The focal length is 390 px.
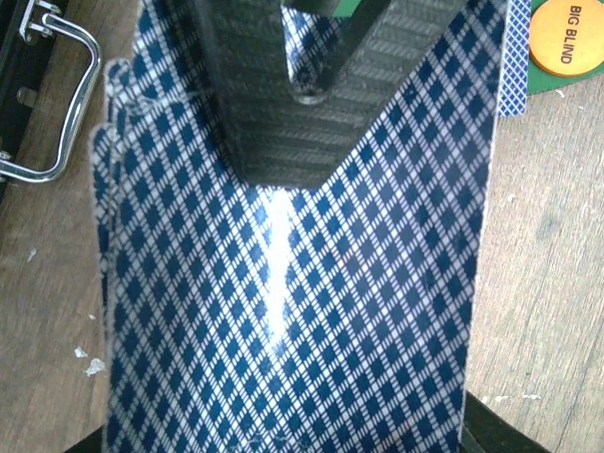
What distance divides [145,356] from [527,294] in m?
0.241

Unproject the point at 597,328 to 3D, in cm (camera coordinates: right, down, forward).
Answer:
(17.4, 6.0, 22.9)

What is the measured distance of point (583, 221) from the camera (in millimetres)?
231

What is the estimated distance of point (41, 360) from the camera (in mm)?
256

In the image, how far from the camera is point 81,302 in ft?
0.835

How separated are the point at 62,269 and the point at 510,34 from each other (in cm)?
31.5

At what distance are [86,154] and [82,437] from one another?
0.186m

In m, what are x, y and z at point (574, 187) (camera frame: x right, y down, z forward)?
(0.163, -0.024, 0.232)

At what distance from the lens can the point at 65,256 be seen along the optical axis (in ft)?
0.841

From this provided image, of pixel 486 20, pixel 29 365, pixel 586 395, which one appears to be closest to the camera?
pixel 486 20

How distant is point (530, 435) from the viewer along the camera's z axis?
230 millimetres

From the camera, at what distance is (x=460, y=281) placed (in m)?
0.052

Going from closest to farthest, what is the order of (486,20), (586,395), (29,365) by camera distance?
(486,20), (586,395), (29,365)

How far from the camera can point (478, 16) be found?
5.3 cm

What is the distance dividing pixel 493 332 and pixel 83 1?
0.340m

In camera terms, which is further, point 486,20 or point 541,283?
point 541,283

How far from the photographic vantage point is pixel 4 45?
0.753ft

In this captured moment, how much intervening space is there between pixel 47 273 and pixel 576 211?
1.105 feet

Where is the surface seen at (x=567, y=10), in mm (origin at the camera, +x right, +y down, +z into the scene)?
(156, -127, 228)

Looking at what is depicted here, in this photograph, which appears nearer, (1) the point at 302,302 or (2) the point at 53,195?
(1) the point at 302,302

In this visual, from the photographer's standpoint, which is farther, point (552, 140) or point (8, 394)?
point (8, 394)

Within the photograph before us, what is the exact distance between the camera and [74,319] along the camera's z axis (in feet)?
0.835

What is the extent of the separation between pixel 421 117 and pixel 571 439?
10.42 inches
